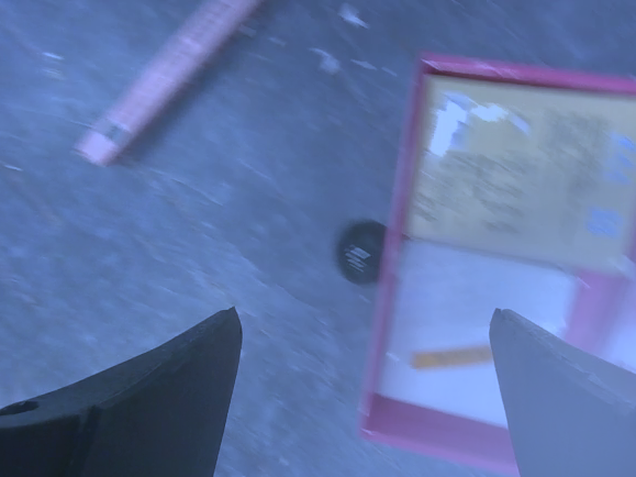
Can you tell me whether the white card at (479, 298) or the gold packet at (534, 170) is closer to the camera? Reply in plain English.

The white card at (479, 298) and the gold packet at (534, 170) differ in depth, and the closer of them is the gold packet.

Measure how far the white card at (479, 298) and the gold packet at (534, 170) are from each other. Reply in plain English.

Measured point to point, the white card at (479, 298) and the gold packet at (534, 170) are 6.3 cm apart.

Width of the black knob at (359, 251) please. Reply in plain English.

The estimated width of the black knob at (359, 251) is 2.1 cm.

